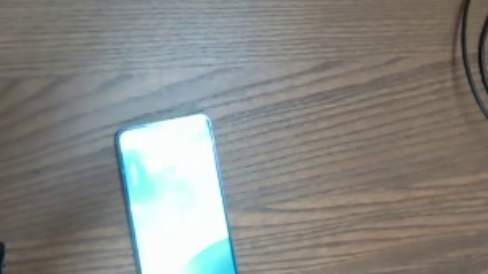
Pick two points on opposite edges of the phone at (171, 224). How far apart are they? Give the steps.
Actual size ≈ 7.4 cm
Endpoints: (132, 232), (226, 215)
Size in the image = sqrt((226 - 132)^2 + (232 - 215)^2) = 96 px
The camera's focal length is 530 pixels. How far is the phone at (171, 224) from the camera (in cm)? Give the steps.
Depth = focal length * actual size / size in the image = 530 * 7.4 / 96 = 40.9 cm
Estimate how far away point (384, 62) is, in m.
0.50
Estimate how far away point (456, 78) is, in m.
0.52
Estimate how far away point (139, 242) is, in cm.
40.1
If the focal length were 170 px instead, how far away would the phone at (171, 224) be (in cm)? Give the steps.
Depth = focal length * actual size / size in the image = 170 * 7.4 / 96 = 13.1 cm
